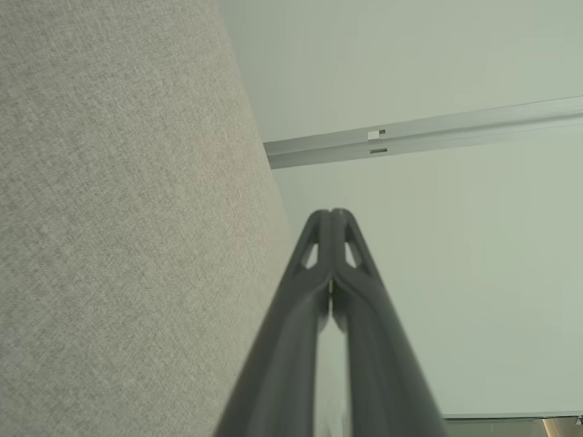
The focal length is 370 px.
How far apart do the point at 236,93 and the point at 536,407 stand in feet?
4.27

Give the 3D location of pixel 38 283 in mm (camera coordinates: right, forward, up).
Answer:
(-100, 154, -26)

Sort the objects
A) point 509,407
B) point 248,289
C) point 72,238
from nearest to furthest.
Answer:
1. point 72,238
2. point 248,289
3. point 509,407

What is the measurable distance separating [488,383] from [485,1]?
104.0cm

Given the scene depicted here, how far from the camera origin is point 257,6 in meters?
0.62

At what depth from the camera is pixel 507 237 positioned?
31.27 inches

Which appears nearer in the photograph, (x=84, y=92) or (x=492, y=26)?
(x=84, y=92)

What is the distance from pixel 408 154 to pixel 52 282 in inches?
26.84

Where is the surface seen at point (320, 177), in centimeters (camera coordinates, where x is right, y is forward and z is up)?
(6.8, 80.1, 9.3)

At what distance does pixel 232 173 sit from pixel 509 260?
2.512 feet

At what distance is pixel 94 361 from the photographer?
0.18m

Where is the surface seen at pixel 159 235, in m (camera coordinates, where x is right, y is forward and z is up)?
(-0.076, 0.224, -0.009)

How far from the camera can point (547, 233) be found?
76.9 cm

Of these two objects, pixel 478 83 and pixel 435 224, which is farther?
pixel 435 224

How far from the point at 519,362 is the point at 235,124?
42.78 inches

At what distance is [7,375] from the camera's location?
141 millimetres

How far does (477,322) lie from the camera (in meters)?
0.95

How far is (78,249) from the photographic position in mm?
172

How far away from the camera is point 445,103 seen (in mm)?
652

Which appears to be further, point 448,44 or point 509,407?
point 509,407

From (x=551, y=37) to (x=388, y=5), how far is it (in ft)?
0.91

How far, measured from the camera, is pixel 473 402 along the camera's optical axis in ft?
3.74

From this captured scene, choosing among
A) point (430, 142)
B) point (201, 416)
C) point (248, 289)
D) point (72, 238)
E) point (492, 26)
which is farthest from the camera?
point (430, 142)
